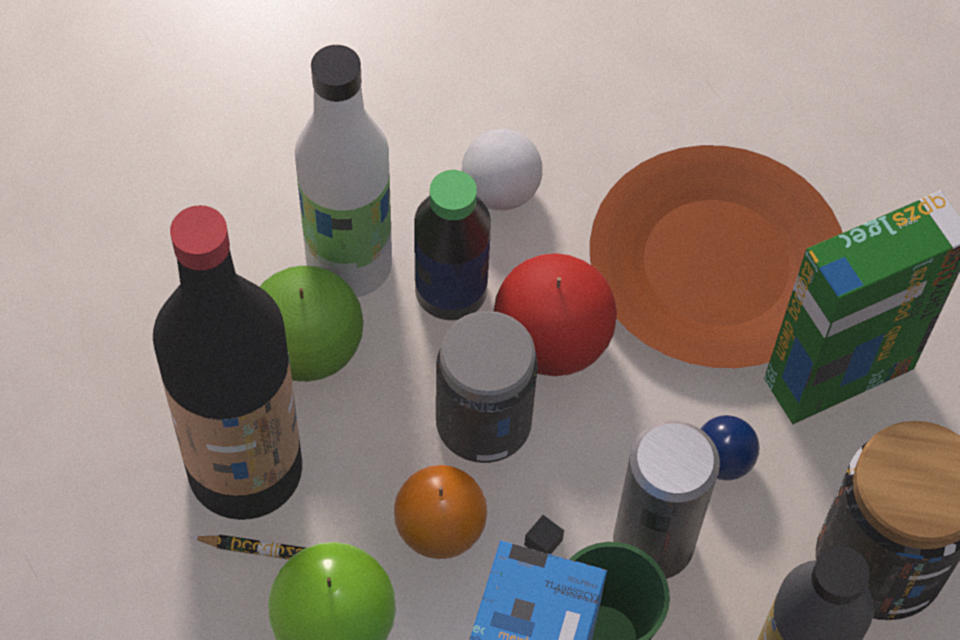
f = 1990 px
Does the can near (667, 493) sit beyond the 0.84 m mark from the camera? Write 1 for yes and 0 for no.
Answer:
1
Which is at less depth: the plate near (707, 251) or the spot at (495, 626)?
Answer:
The spot at (495, 626) is closer.
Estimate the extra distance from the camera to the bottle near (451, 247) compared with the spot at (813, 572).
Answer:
Estimated 0.18 m.
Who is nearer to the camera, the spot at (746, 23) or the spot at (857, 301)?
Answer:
Going with the spot at (857, 301).
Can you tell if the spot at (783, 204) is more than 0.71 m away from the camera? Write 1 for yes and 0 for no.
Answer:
1
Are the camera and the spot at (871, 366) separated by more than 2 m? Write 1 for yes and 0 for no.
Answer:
0
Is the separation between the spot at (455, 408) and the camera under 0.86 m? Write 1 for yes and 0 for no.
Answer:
0
